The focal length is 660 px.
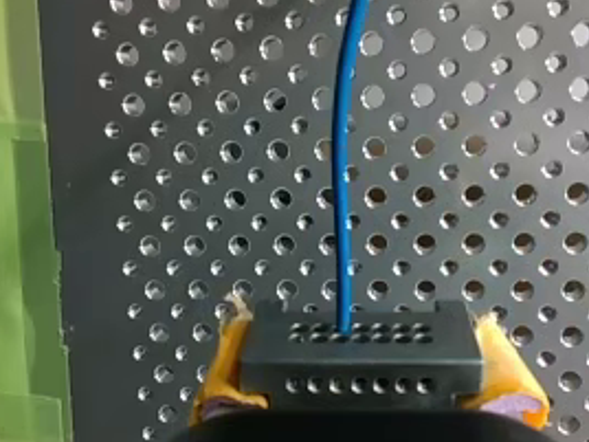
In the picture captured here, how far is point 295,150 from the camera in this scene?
27.4 cm

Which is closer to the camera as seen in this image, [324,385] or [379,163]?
[324,385]

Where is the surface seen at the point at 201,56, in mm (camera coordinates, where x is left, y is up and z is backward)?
(37, 66, -275)

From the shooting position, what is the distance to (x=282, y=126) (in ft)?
0.898

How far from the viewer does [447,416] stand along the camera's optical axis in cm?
7.9

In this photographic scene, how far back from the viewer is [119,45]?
0.281 m

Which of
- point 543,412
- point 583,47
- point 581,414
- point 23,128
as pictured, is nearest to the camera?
point 543,412

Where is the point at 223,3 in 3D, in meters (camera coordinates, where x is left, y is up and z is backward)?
(0.028, 0.086, -0.269)

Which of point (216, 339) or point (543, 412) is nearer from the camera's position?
point (543, 412)

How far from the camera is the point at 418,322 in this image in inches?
4.73

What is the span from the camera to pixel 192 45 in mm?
275

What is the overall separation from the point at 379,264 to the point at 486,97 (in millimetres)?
80

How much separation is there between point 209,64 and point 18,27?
82 millimetres

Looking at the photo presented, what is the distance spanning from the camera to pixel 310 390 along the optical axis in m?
0.112

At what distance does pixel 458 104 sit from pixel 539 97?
0.102ft

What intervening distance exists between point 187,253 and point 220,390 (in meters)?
0.184

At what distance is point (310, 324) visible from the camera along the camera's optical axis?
12.1 centimetres

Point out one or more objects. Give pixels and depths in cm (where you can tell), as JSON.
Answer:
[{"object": "blue cable", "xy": [343, 135]}, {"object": "dark grey connector block", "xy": [359, 348], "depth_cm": 11.3}]
